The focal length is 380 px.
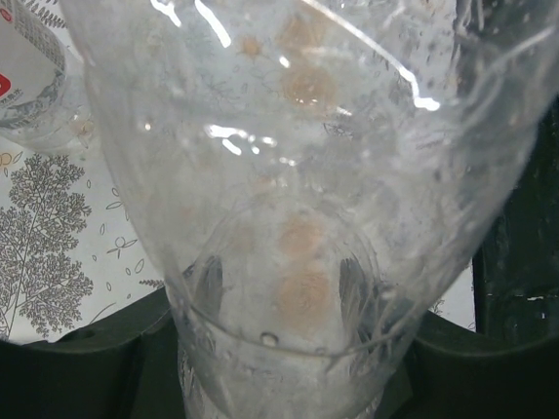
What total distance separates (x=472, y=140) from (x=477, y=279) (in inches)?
3.73

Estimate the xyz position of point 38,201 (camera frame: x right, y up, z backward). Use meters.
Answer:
(-0.162, 0.006, -0.257)

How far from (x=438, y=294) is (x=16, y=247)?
0.923 ft

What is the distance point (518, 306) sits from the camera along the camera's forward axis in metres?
0.249

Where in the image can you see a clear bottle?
(299, 158)

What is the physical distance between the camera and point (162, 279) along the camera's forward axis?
249 mm

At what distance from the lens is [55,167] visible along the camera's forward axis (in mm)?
261

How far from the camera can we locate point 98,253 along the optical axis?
0.251 metres

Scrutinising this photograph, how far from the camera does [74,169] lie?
0.261 meters

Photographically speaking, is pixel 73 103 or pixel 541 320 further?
pixel 541 320

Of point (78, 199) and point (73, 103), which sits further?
point (78, 199)

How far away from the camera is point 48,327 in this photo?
9.57 inches

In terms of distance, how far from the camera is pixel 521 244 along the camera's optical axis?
0.255 m

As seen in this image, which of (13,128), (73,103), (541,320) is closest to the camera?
(13,128)

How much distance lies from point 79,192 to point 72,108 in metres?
0.059

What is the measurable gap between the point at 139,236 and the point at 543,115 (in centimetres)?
29.4

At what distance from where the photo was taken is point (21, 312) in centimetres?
24.5

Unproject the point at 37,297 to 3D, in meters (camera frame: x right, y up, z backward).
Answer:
(-0.157, -0.057, -0.246)
